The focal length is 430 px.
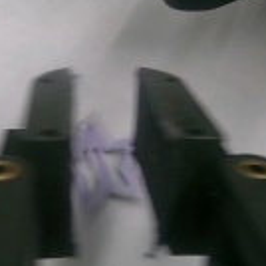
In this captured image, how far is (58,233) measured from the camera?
74mm

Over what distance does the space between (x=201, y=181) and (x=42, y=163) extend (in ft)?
0.09

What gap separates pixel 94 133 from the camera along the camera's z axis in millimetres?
137

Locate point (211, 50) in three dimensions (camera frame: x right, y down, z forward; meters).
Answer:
(0.030, -0.032, 0.170)

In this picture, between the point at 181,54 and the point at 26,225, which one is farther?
the point at 181,54

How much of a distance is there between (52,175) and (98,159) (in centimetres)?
5.7

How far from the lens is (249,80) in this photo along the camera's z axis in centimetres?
16.5

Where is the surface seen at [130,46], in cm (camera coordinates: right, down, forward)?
(-0.1, -3.2, 16.2)

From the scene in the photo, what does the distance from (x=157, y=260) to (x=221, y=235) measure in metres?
0.06

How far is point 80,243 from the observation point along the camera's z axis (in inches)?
4.58

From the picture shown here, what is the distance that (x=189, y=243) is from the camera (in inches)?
2.93

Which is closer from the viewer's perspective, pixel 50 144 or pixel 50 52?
pixel 50 144

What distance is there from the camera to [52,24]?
0.527 ft

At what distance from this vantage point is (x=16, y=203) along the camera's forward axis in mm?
61

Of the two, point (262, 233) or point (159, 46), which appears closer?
point (262, 233)

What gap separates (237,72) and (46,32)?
0.07 metres

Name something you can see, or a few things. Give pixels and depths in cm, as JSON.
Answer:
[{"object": "small purple scrap", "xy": [104, 165], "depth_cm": 13.1}]

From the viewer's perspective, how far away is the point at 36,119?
0.262ft
